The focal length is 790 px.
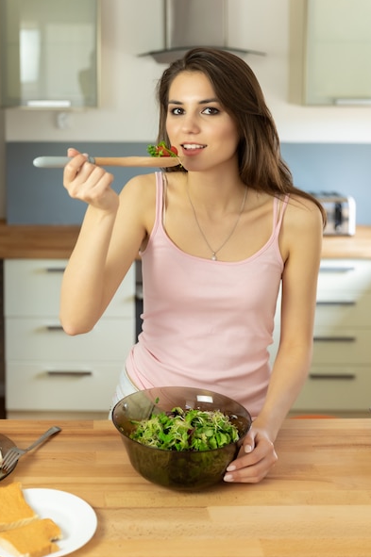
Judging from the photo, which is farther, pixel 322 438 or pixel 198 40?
pixel 198 40

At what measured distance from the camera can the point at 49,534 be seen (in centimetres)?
106

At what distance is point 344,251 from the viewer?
3254 millimetres

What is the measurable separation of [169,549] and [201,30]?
9.16ft

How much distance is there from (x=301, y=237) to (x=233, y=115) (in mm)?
305

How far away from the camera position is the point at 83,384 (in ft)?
11.0

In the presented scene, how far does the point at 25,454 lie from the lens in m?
1.33

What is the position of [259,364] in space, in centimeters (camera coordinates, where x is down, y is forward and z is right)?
(18, 168, 16)

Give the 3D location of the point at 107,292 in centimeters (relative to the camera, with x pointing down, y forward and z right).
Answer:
(3, 155, -15)

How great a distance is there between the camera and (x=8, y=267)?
127 inches

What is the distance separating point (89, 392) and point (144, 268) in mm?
1720

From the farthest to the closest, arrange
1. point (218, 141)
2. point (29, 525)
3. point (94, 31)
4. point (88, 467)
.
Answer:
1. point (94, 31)
2. point (218, 141)
3. point (88, 467)
4. point (29, 525)

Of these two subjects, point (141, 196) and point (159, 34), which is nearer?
point (141, 196)

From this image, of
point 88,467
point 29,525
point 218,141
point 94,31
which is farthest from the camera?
point 94,31

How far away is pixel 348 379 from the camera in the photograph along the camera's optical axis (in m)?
3.35

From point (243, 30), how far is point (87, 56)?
761 millimetres

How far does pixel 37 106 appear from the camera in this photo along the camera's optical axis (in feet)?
11.1

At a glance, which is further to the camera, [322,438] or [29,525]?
[322,438]

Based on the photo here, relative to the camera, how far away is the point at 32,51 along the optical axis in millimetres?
3343

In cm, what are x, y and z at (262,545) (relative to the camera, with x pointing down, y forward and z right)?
(36, 107, 10)

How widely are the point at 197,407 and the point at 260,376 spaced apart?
1.15 ft

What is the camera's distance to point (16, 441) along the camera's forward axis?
54.3 inches

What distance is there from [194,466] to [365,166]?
113 inches
